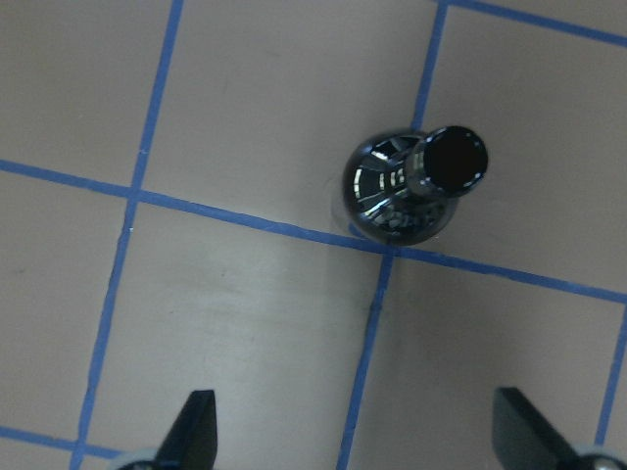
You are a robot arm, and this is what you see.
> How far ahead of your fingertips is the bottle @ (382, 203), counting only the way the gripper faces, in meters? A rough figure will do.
about 0.10 m
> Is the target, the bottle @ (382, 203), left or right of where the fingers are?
right
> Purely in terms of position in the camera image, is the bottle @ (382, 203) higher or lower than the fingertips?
higher
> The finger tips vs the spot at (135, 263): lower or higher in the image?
lower
